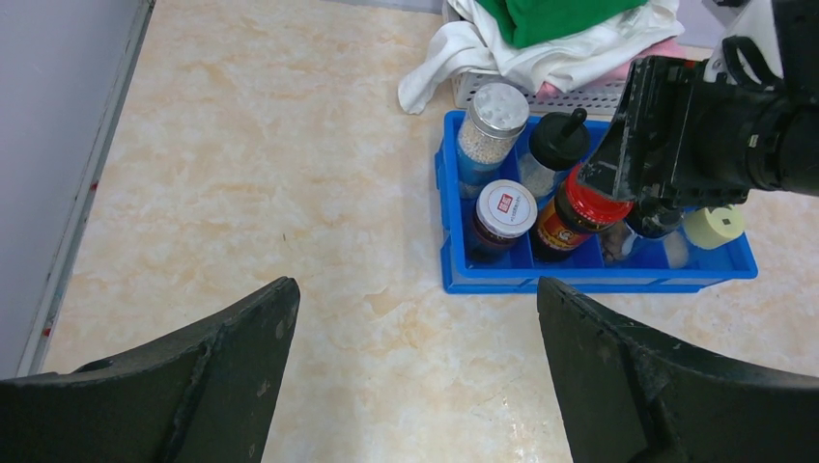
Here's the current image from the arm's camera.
[INFO] the tray seen at column 507, row 277 offset from gripper (L/R): right 3.5 inches
[INFO] required lateral move for the red-capped jar seen at column 578, row 214: right
